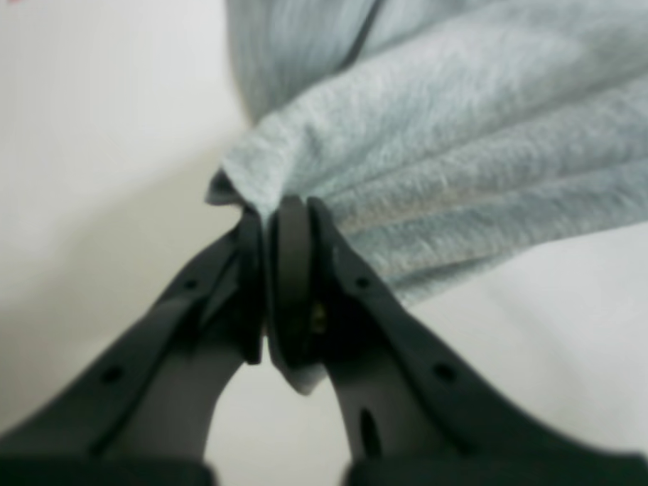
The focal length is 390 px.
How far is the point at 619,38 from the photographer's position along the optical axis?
194 mm

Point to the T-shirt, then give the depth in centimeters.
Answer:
(495, 121), 17.9 centimeters

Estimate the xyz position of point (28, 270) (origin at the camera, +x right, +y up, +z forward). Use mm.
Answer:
(-217, -20, 260)

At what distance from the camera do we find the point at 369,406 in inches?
3.16

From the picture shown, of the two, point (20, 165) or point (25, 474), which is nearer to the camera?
point (25, 474)

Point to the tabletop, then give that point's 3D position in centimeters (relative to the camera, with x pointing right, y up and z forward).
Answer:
(55, 149), at (-19.2, 6.7, 25.6)

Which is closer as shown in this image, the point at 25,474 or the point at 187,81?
the point at 25,474

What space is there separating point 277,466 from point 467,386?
200mm

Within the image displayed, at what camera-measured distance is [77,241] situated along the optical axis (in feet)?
0.826

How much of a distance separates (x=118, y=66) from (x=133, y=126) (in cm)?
4.4

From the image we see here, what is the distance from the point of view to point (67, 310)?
9.95 inches

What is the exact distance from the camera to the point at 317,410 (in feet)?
0.722

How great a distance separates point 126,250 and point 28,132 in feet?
0.401

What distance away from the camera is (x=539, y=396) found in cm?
19.8

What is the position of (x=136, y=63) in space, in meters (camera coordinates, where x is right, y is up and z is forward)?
(-0.125, 0.119, 0.244)

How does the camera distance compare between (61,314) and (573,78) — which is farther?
(61,314)

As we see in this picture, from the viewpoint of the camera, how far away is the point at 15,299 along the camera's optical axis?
26.2 cm

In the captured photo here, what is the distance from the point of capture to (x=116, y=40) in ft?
0.811

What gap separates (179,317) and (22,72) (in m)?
0.308
